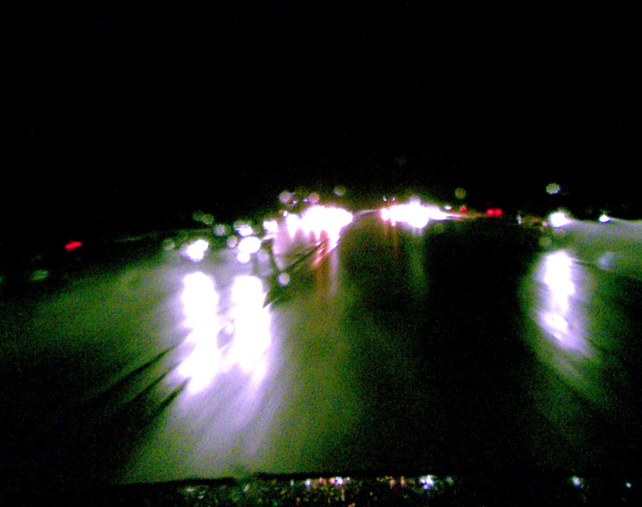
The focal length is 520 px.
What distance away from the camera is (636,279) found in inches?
407

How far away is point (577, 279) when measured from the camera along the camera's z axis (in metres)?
10.7

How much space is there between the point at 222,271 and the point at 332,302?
6.49 metres

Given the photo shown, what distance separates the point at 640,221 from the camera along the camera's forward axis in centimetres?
2039

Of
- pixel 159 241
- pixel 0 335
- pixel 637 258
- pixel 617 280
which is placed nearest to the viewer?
pixel 0 335

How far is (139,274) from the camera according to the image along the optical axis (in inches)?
629

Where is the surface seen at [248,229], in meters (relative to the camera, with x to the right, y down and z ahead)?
(-2.09, -0.72, 15.60)

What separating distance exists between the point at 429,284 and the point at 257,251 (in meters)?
6.70

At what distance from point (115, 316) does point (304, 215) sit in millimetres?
63053

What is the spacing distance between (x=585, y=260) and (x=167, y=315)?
35.5 feet

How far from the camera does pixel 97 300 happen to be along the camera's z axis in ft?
37.6

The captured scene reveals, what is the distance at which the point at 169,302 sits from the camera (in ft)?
34.6

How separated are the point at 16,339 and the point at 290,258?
1111cm

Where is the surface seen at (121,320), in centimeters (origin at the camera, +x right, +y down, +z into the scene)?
(-328, 110, 909)

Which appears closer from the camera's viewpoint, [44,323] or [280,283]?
[44,323]

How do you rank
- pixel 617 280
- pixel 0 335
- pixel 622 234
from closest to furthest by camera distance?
pixel 0 335
pixel 617 280
pixel 622 234

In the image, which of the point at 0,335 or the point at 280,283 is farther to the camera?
the point at 280,283

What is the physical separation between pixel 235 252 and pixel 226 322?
732cm

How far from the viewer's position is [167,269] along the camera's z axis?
55.9ft

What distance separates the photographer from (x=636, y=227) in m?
20.3

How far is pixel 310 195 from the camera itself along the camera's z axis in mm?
74511

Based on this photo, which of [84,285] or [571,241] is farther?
[571,241]

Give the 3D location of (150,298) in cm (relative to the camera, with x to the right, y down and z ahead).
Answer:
(-350, 90, 1124)
